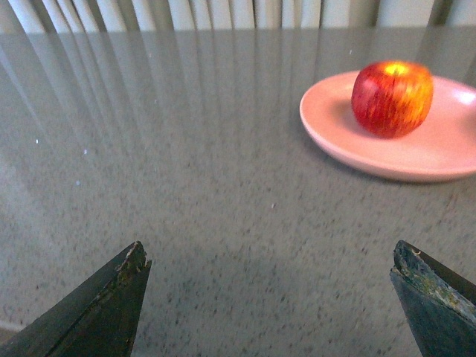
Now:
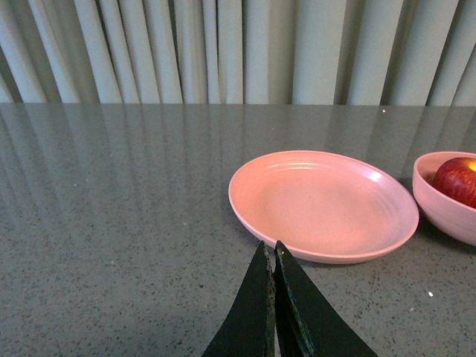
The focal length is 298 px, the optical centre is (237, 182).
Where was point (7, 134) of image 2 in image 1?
[95, 59]
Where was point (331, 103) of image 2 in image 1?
[424, 24]
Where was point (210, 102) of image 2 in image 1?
[284, 27]
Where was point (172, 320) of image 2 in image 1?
[241, 213]
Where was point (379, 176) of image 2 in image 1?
[473, 98]
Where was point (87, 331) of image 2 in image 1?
[170, 214]
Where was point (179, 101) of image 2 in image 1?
[251, 27]
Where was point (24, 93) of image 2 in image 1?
[108, 23]
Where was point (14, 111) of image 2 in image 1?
[99, 39]
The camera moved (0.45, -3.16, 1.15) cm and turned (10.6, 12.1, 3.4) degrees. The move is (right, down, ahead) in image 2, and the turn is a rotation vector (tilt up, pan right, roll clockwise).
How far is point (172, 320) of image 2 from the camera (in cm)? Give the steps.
Match in image 1: (241, 213)
Lens distortion: small
Corrected for the turn = (241, 213) rotated by (-10.6, -12.1, -3.4) degrees = (180, 273)
Shift in y = 273 − 320 = -47 px
Pixels from centre = 273 − 182 = 91 px
Depth = (focal length × move down − pixels from centre × move ahead) / shift = (298 × (-3.16) − 91 × 1.15) / (-47) = (-941.68 − 104.65) / (-47) = -1046.33 / (-47) = 22.3 cm
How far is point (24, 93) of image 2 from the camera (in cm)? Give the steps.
Match in image 1: (108, 23)
Lens distortion: small
Corrected for the turn = (108, 23) rotated by (-10.6, -12.1, -3.4) degrees = (30, 84)
Shift in y = 84 − 93 = -9 px, too small to triangulate
Estimated depth ≈ 68.8 cm
